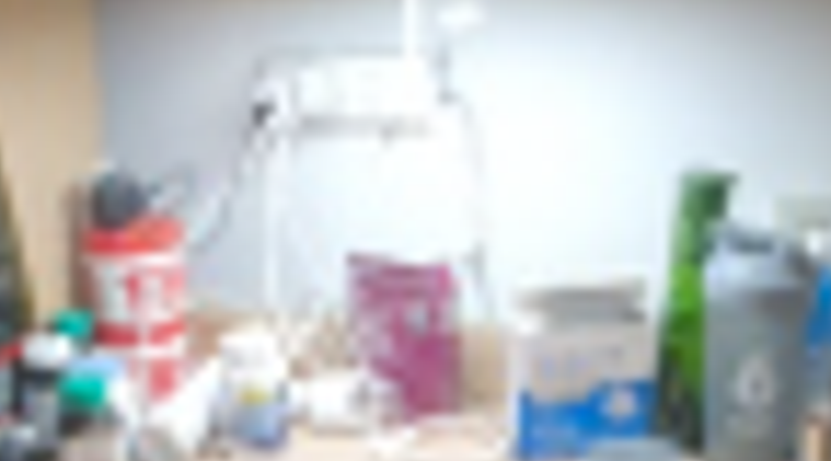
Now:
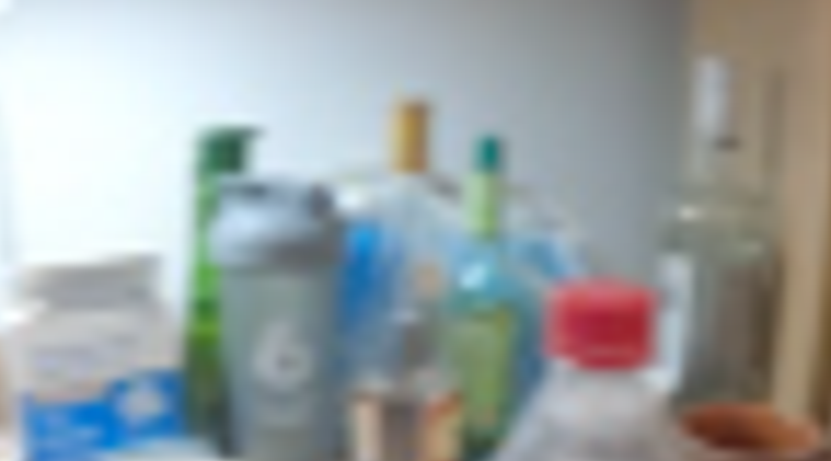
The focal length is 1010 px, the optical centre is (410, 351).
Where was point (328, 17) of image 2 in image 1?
[778, 61]
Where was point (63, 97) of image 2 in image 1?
[537, 115]
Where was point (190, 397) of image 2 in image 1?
[660, 402]
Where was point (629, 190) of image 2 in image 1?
out of view
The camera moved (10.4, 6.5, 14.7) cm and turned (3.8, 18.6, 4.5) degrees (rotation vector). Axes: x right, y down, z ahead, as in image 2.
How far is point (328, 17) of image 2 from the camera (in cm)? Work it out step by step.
Same point in image 1: (778, 61)
Lens distortion: too large to triangulate
Depth ≈ 91.4 cm
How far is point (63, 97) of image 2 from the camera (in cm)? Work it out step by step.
Same point in image 1: (537, 115)
Lens distortion: too large to triangulate
Depth ≈ 90.1 cm
